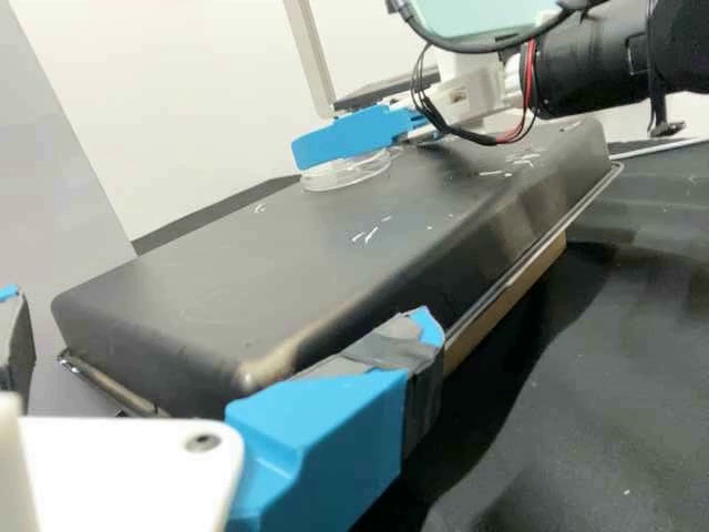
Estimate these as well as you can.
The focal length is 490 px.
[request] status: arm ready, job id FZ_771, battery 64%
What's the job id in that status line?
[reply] The job id is FZ_771.
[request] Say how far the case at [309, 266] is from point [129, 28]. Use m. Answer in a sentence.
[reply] A straight line from the case at [309, 266] to point [129, 28] would be 1.035 metres long.
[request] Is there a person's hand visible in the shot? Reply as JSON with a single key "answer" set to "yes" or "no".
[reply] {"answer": "no"}
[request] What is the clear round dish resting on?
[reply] the upside-down black tray
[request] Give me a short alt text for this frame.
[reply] Blue robot grippers around an upturned black tray
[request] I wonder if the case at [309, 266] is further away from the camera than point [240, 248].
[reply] nope
